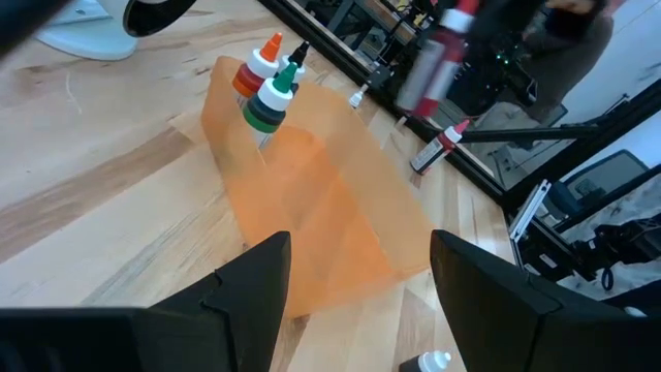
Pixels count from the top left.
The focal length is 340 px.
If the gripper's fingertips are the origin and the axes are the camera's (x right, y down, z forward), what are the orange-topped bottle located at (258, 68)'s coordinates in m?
(-0.079, -0.131, 0.200)

